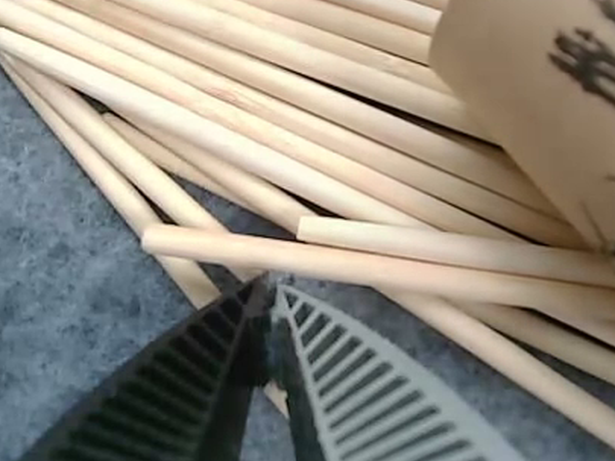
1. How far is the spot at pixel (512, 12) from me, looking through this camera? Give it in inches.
About 3.4 inches
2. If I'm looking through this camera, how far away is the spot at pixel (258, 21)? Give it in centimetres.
About 12.8 centimetres
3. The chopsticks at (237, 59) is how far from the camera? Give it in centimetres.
About 12.8 centimetres
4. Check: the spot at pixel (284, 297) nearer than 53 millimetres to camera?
No
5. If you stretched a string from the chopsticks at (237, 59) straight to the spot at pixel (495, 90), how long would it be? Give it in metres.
About 0.053 metres
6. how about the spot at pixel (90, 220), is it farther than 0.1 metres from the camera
Yes
